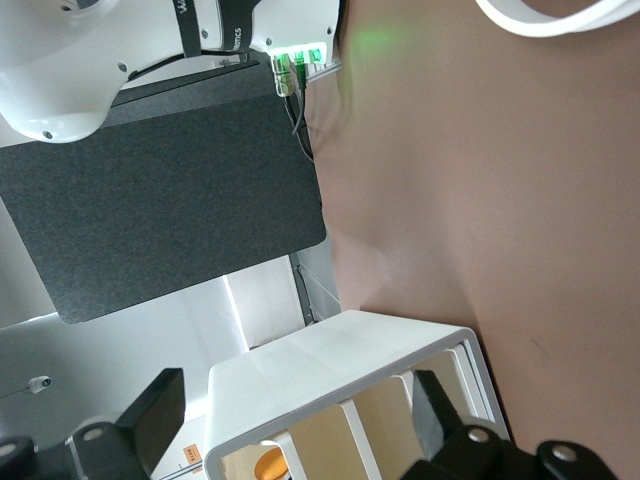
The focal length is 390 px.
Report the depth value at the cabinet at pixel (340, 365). 42.4 cm.
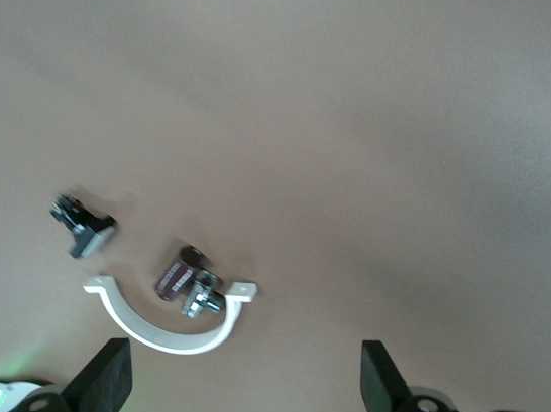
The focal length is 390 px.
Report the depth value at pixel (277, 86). 33.0 cm.
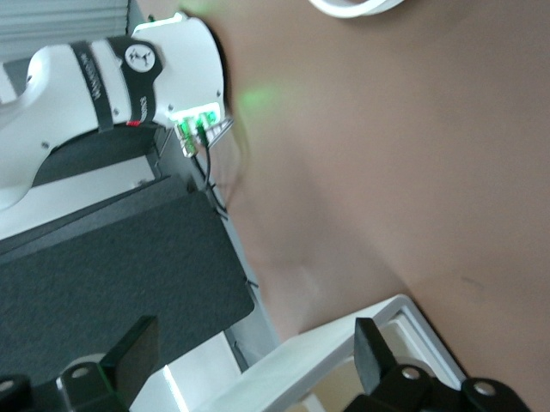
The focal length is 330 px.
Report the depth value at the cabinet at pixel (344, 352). 31.3 cm.
